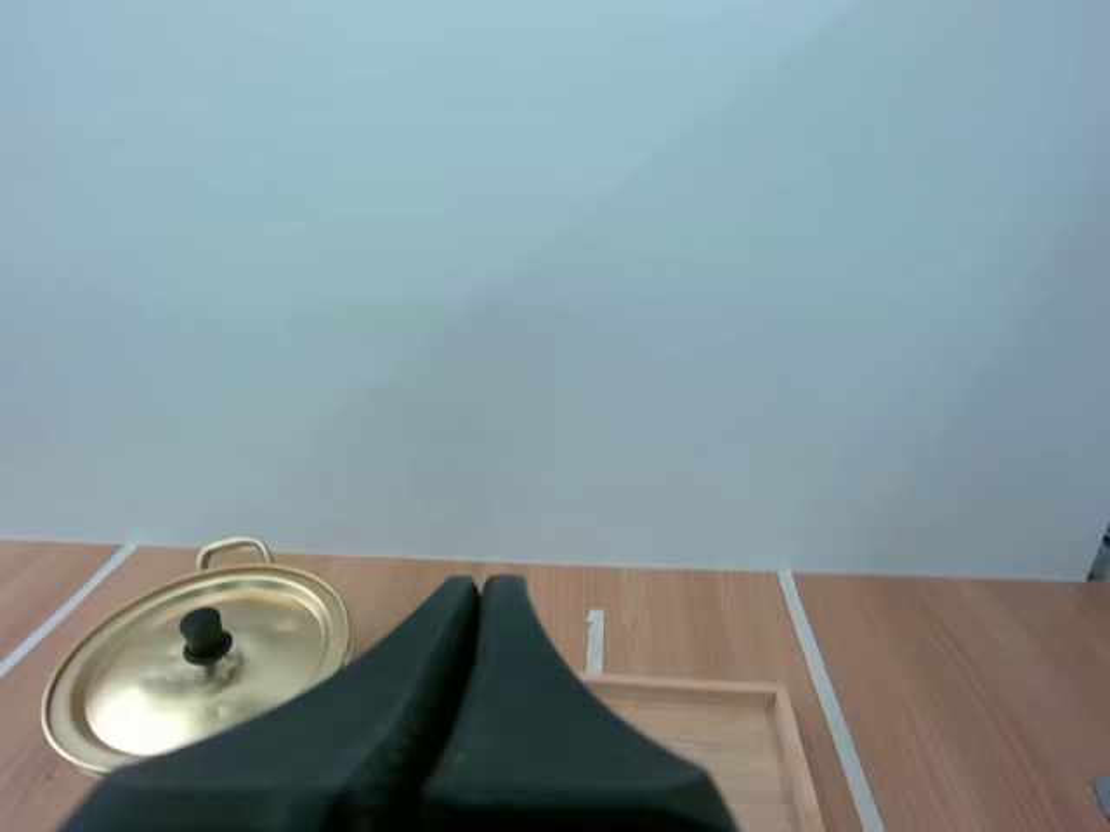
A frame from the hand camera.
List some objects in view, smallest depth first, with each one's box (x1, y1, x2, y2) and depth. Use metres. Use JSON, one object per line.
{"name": "gold pot with lid", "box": [42, 537, 352, 775], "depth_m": 0.411}
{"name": "wooden tray", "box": [583, 676, 824, 832], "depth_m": 0.431}

